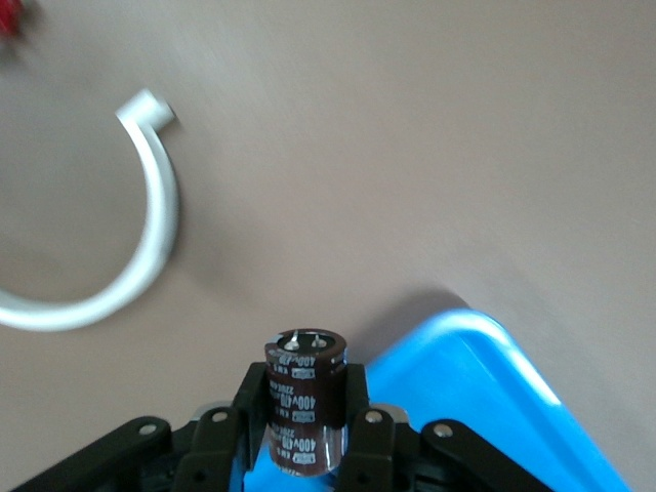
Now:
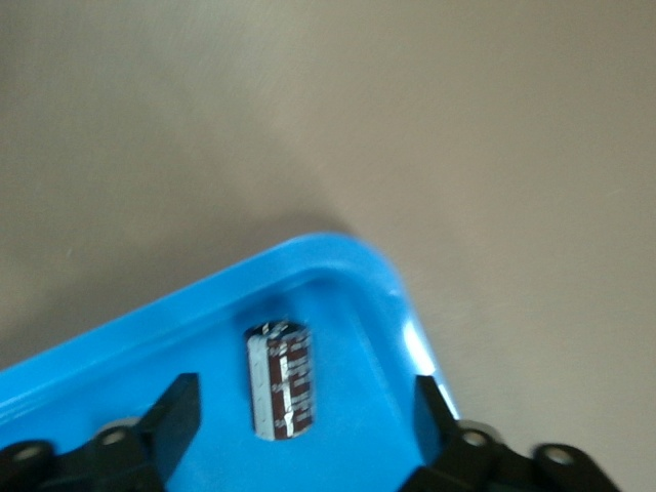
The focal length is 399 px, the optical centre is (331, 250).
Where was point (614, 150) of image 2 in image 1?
[625, 191]
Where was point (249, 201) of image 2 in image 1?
[385, 294]
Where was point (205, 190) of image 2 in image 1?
[356, 294]
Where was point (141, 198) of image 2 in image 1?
[317, 310]
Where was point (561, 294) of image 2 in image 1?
[611, 299]
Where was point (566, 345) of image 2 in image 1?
[624, 333]
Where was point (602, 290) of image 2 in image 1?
[641, 289]
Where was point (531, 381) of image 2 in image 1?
[605, 364]
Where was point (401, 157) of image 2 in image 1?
[478, 238]
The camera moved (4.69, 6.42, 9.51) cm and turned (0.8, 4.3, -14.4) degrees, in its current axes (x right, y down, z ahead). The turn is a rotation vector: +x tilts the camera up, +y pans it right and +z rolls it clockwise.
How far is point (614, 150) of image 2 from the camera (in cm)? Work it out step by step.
In image 1: (625, 191)
Lens distortion: small
Without the rotation = (625, 191) rotated by (-0.8, -4.3, 14.4) degrees = (586, 267)
Parallax in y = 267 - 150 = 117 px
Pixels from centre = 267 - 250 = 17 px
Depth = (focal length * move down - pixels from centre * move ahead) / parallax = (399 * 6.42 - 17 * 9.51) / 117 = (2561.58 - 161.67) / 117 = 2399.91 / 117 = 20.5 cm
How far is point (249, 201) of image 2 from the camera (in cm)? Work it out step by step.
In image 1: (385, 294)
Lens distortion: small
Without the rotation = (385, 294) rotated by (-0.8, -4.3, 14.4) degrees = (342, 308)
Parallax in y = 308 - 201 = 107 px
Pixels from centre = 308 - 250 = 58 px
Depth = (focal length * move down - pixels from centre * move ahead) / parallax = (399 * 6.42 - 58 * 9.51) / 107 = (2561.58 - 551.58) / 107 = 2010 / 107 = 18.8 cm
